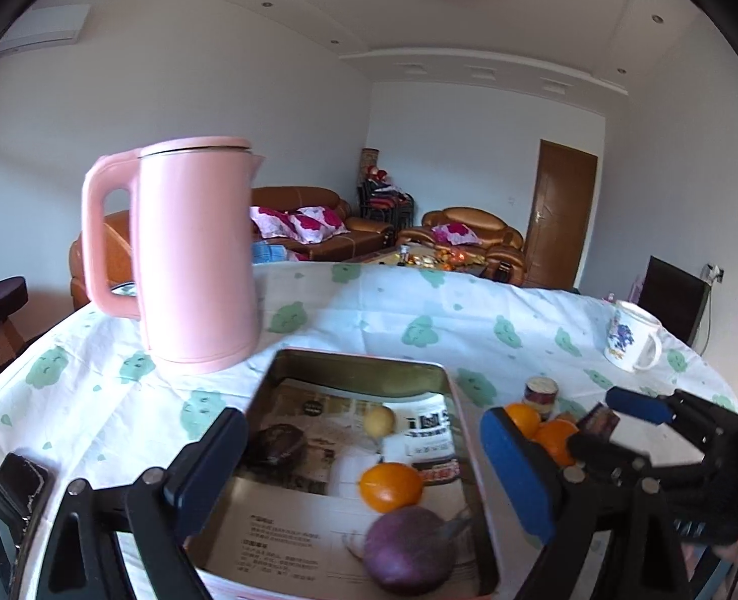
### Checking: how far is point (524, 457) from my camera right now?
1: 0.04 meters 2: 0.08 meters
2

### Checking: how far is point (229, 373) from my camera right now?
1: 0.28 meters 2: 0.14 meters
1

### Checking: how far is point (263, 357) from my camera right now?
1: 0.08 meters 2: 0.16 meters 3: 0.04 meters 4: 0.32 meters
4

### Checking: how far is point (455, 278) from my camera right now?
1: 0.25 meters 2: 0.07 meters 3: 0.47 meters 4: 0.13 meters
3

